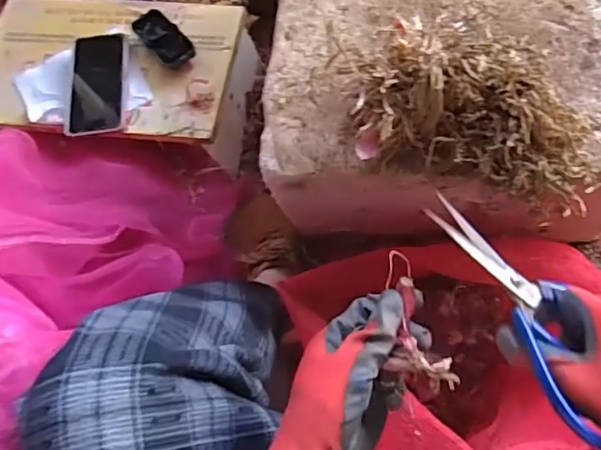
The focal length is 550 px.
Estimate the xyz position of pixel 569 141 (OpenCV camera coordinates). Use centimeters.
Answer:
(24.5, -7.5, 46.0)

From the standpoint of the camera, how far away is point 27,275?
0.77 meters

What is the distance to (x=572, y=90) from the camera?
1.851ft

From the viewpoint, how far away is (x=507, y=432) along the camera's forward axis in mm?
659

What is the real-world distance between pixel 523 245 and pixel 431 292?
0.15 metres

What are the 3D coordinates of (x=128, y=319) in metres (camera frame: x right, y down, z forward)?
(-0.129, 0.070, 0.486)

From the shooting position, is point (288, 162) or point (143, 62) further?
point (143, 62)

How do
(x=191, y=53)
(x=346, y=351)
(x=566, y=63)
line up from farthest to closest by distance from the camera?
(x=191, y=53), (x=566, y=63), (x=346, y=351)

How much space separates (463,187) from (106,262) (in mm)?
507

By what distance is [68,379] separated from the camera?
1.385 ft

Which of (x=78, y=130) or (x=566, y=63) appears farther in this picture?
(x=78, y=130)

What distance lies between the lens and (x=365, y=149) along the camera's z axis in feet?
1.75

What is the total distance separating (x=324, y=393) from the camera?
0.38m

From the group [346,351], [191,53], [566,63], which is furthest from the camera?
[191,53]

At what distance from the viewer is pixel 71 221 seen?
2.632 ft

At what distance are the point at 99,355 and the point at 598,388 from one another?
33.6 centimetres

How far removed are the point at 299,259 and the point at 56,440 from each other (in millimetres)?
488

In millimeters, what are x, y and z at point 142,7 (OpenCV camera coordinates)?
(-241, -345, 883)

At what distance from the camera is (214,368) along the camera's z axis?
46.4 cm

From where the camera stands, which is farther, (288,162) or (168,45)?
(168,45)

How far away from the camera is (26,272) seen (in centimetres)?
77.2

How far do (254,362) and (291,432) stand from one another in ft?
0.56

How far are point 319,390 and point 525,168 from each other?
0.28 meters
